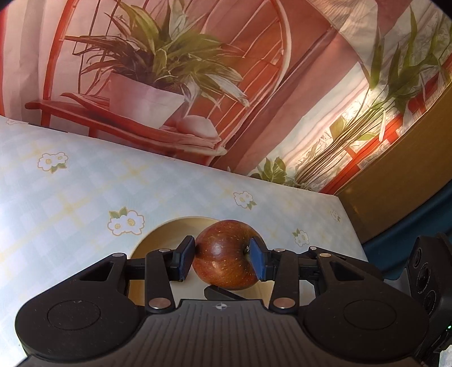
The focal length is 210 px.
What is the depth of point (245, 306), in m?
0.060
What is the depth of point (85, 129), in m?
0.349
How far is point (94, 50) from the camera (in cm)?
23.4
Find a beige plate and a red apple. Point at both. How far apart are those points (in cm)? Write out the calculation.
Beige plate: at (158, 237), depth: about 21.9 cm
Red apple: at (224, 255), depth: about 14.5 cm
Gap in the image plane: about 7.0 cm
Depth gap = 21.9 - 14.5 = 7.4 cm
Total distance = sqrt(gap in the image plane^2 + depth gap^2) = sqrt(7.0^2 + 7.4^2) = 10.2 cm
